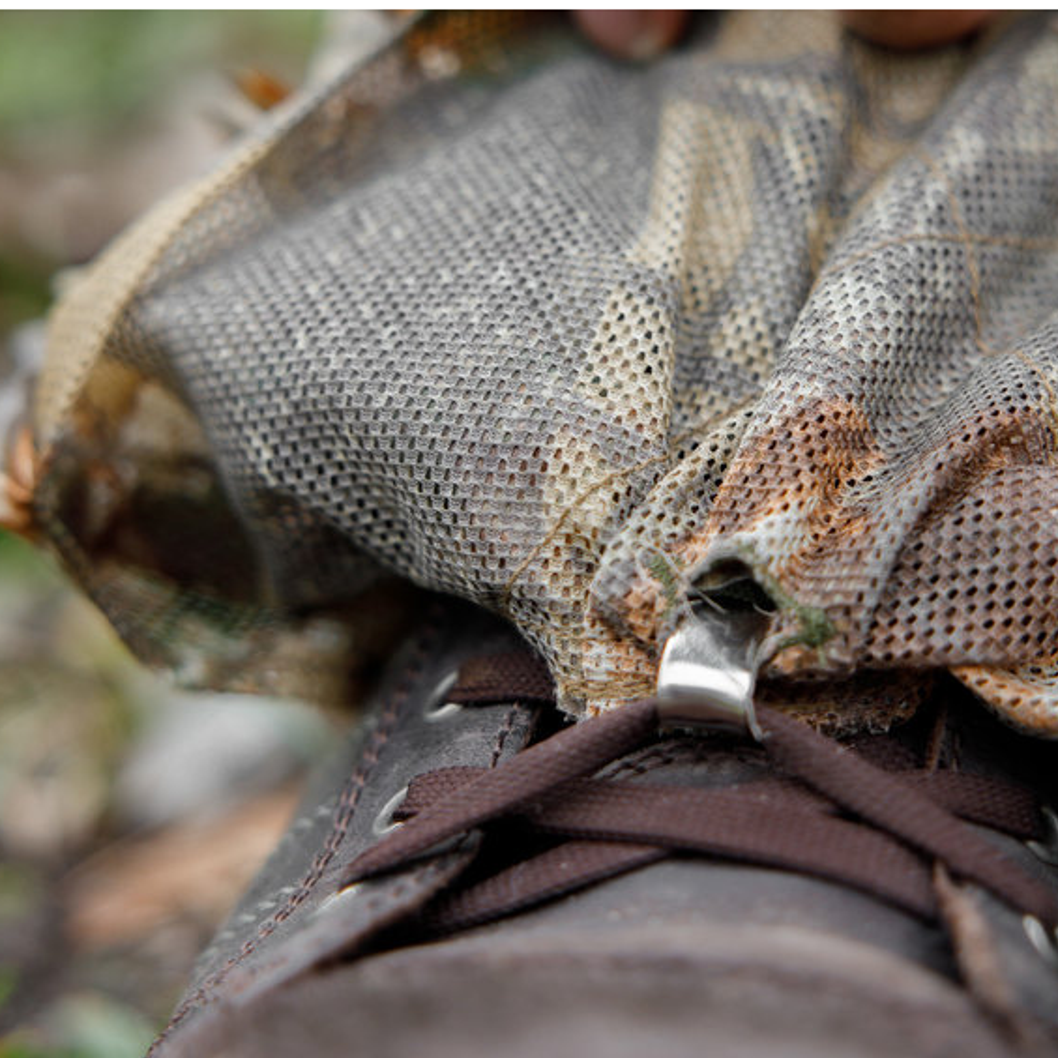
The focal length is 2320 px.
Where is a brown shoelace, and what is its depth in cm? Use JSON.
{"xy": [729, 821], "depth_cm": 24.5}
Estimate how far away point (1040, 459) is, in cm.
27.1
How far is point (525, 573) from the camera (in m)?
0.27
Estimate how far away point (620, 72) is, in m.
0.34
